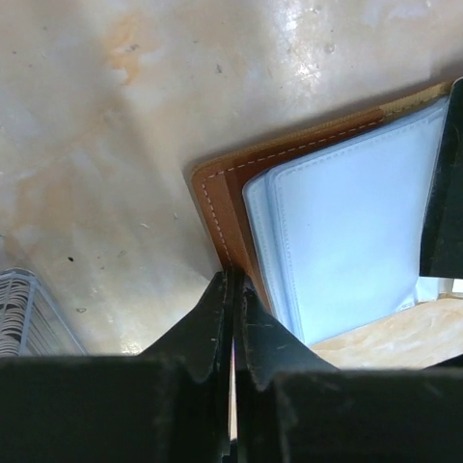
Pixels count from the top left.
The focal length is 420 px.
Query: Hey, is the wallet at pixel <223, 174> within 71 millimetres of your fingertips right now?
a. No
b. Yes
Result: b. Yes
